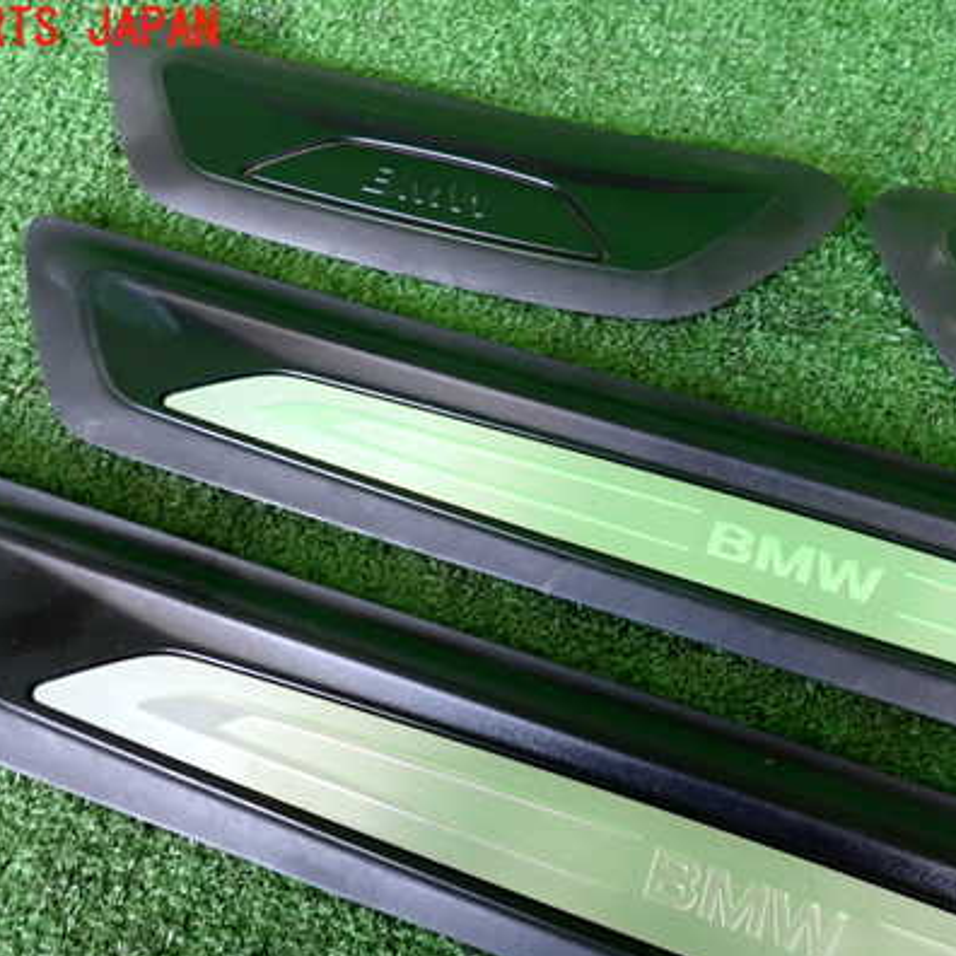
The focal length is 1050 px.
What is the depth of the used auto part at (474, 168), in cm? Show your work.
Endpoints: (107, 75), (841, 219)
Actual span ≈ 36.5 cm
Span in pixels = √((841 − 107)² + (219 − 75)²) = 748 px
Distance from the camera = focal length × actual span / span in pixels = 1050 × 36.5 / 748 = 51.2 cm
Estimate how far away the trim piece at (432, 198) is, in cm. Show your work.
Endpoints: (110, 93), (828, 235)
Actual span ≈ 35.7 cm
Span in pixels = √((828 − 110)² + (235 − 93)²) = 732 px
Distance from the camera = focal length × actual span / span in pixels = 1050 × 35.7 / 732 = 51.2 cm
